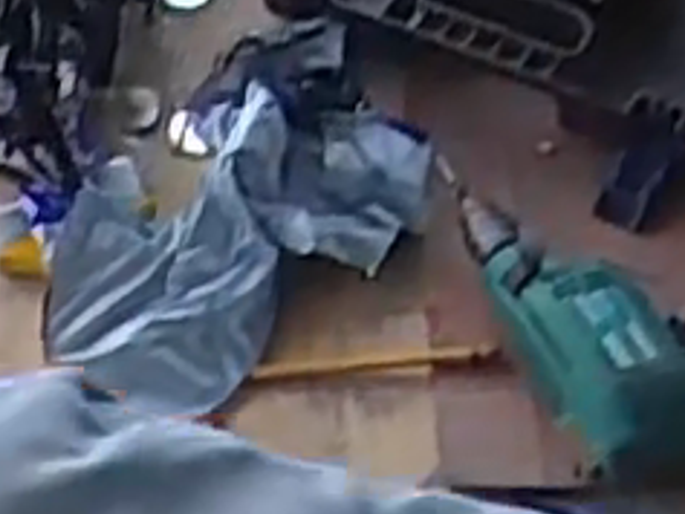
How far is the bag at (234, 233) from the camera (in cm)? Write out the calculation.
Edge pixels: (53, 365), (362, 94)
True span ≈ 22.8 cm
Span in pixels = sqrt((362 - 53)^2 + (365 - 94)^2) = 411 px
Focal length ≈ 1840 px
Depth = focal length * true span / span in pixels = 1840 * 22.8 / 411 = 102.1 cm
